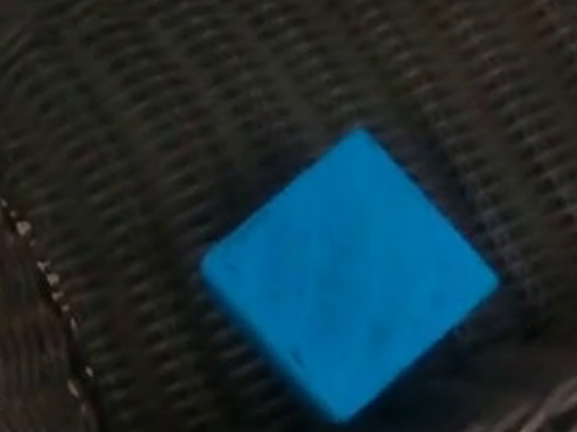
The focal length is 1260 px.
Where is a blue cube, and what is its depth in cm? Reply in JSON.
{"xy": [349, 274], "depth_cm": 28.0}
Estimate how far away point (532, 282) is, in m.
0.339
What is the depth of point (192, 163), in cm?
34.1
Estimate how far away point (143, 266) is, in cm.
33.0
